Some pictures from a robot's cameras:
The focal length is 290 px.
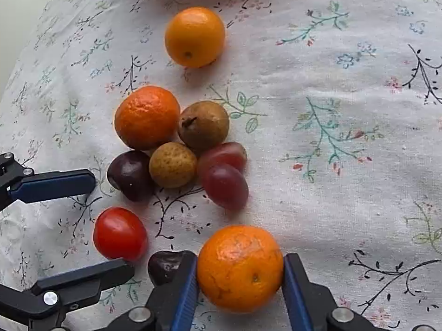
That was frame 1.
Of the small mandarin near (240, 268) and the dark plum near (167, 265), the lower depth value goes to the small mandarin.
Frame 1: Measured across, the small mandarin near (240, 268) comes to 0.035 m.
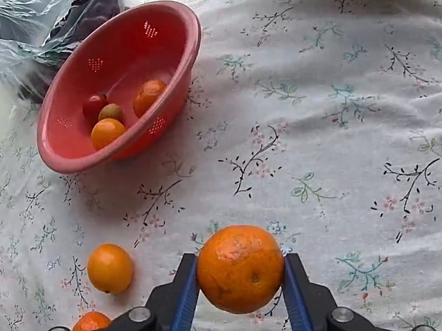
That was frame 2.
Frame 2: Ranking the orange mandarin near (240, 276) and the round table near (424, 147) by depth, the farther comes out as the round table.
